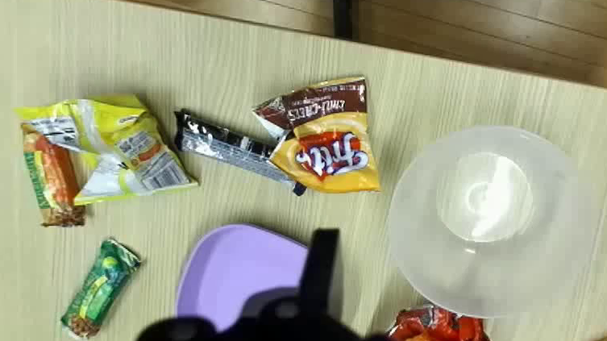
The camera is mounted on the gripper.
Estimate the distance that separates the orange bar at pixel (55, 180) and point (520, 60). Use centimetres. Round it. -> 103 cm
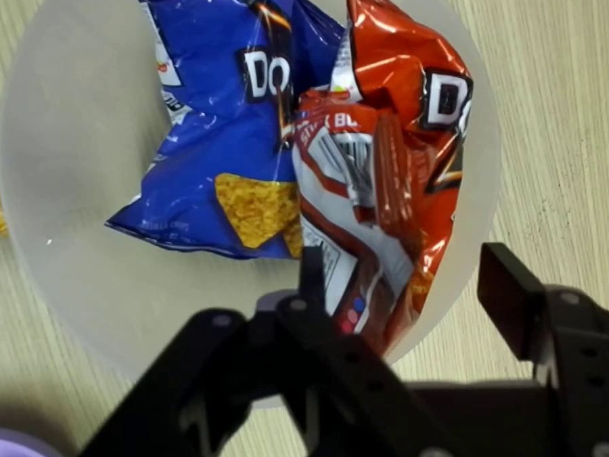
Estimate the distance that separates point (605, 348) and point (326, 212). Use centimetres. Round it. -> 10 cm
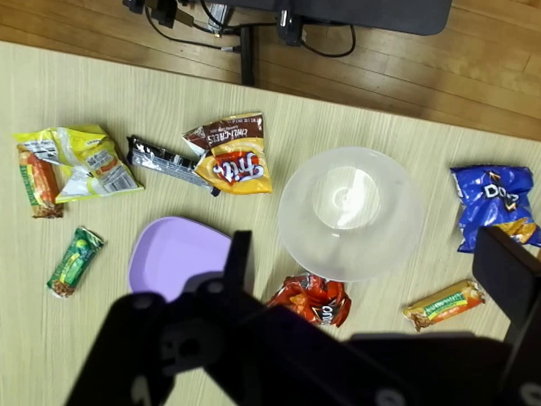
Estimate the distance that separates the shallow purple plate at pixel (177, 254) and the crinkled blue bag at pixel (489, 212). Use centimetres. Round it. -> 50 cm
